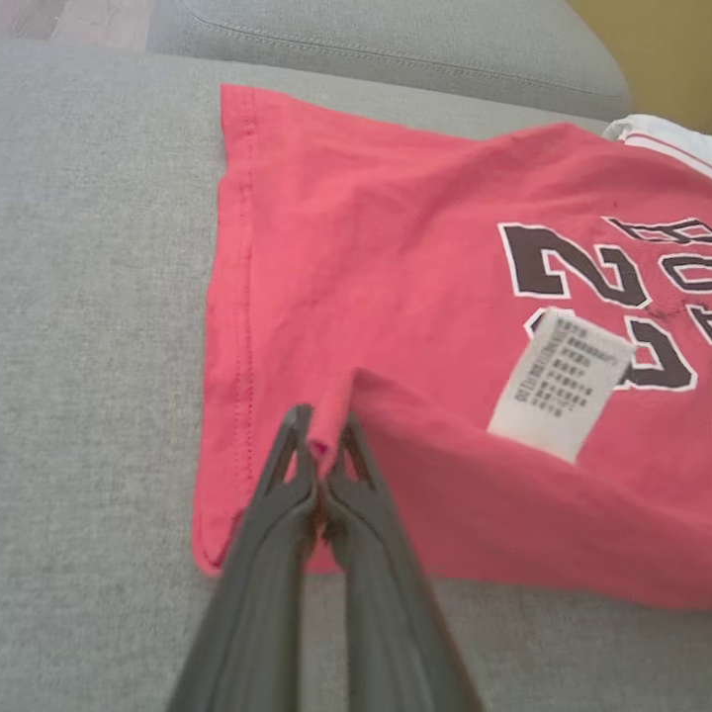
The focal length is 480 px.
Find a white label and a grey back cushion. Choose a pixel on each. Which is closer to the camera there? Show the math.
White label: at (561, 382), depth ≈ 11.5 cm
Grey back cushion: at (379, 39), depth ≈ 47.4 cm
Depths: 11.5 < 47.4
Answer: white label
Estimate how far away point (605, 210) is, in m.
0.28
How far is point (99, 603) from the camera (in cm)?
13.9
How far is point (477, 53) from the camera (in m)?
0.50
